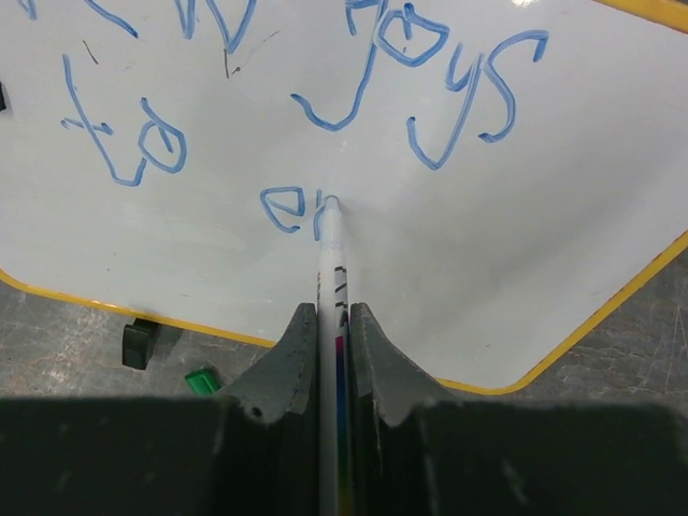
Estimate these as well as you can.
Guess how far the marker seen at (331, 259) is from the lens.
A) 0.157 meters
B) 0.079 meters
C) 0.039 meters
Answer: A) 0.157 meters
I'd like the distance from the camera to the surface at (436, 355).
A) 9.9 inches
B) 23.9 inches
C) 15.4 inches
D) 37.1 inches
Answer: A) 9.9 inches
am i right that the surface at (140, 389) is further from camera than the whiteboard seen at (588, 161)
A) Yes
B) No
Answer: A) Yes
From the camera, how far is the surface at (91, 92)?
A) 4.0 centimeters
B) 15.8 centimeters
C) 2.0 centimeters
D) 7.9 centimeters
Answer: B) 15.8 centimeters
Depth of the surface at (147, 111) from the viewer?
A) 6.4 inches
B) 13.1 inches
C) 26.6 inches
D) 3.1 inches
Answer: A) 6.4 inches
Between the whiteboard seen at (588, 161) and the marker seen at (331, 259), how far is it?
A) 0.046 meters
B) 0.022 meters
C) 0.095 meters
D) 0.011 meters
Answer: C) 0.095 meters
